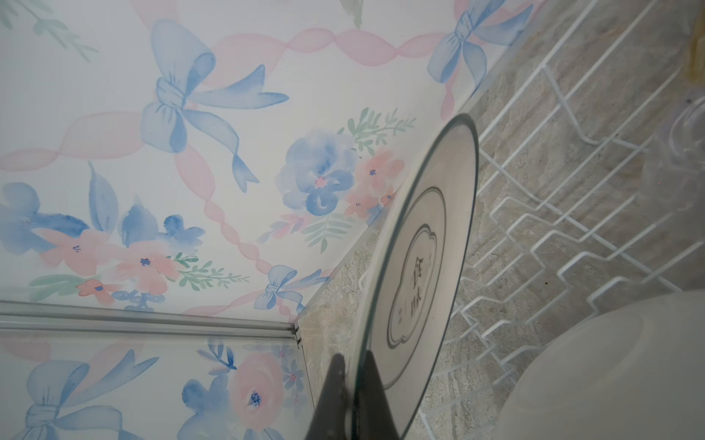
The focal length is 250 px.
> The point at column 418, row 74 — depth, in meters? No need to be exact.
0.38 metres
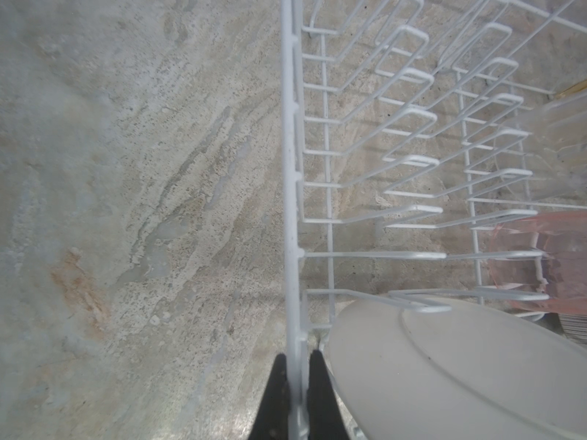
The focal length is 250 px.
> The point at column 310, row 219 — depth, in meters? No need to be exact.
0.21 metres
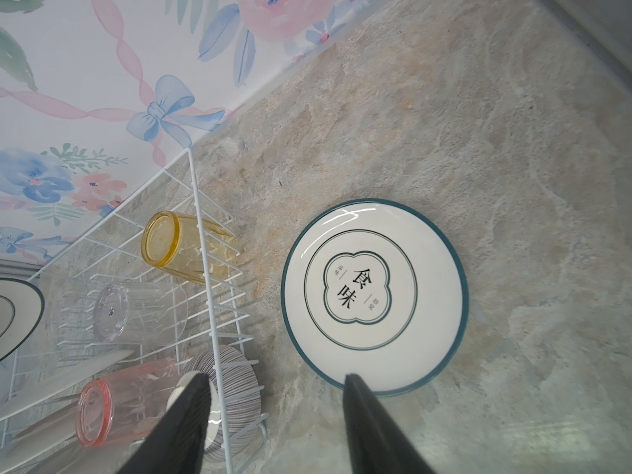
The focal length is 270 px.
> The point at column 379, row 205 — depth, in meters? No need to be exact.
0.29 metres
